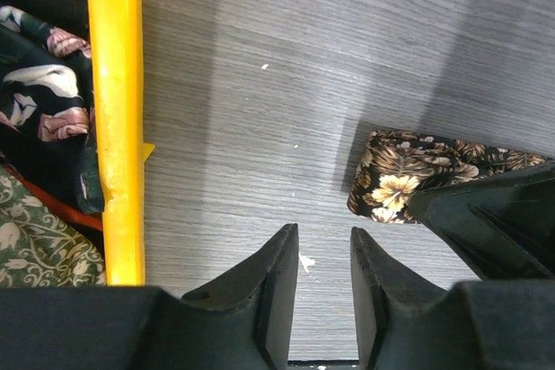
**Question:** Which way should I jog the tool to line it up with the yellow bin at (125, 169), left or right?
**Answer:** Left

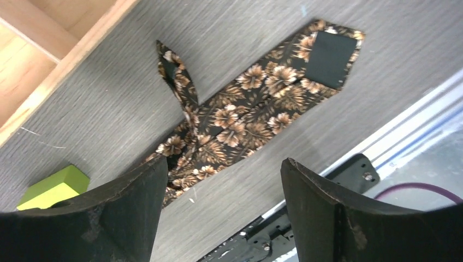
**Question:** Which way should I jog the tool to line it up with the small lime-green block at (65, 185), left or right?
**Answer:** Left

